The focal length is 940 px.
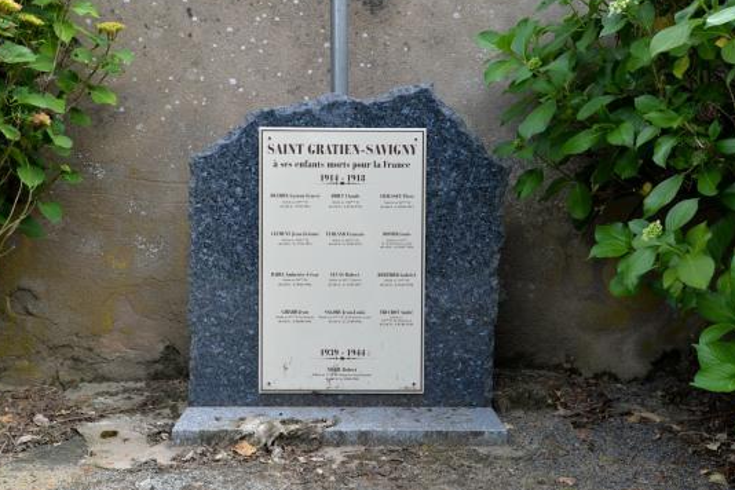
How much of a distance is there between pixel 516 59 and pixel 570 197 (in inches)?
21.4

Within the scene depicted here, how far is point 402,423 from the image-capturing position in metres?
3.10

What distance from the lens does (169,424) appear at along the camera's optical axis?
3210 mm

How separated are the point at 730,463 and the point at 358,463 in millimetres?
1157

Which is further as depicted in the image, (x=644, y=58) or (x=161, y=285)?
(x=161, y=285)

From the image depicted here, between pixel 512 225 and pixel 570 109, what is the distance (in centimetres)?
65

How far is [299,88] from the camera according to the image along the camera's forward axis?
11.9 ft

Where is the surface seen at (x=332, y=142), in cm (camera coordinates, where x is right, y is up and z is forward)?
(-12, 35, 322)

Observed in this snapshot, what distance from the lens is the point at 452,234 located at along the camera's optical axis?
10.7ft

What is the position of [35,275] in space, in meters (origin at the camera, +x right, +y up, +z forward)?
(-1.29, -0.12, 3.60)

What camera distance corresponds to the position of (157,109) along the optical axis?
358cm

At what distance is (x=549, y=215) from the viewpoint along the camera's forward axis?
370 centimetres

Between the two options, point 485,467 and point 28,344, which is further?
point 28,344

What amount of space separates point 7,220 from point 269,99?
1062 millimetres

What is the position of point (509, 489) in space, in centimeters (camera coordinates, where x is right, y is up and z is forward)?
(41, -70, 270)

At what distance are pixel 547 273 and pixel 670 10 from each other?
1153 millimetres

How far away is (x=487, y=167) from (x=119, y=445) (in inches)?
60.6

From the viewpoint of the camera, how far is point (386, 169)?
10.6ft

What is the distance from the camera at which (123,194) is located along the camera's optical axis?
361 cm

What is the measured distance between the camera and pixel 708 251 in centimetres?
275

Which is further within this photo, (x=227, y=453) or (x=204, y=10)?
(x=204, y=10)
